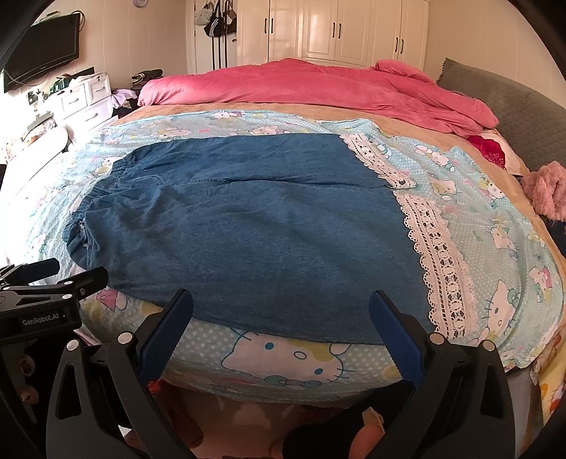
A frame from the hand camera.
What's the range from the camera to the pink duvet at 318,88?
Around 677 millimeters
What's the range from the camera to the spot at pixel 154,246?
Around 196 millimeters
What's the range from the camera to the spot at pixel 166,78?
Around 680 millimeters
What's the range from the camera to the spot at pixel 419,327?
Around 70 millimeters
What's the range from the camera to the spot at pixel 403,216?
Around 231 millimeters
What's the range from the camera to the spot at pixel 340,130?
Around 486 millimeters
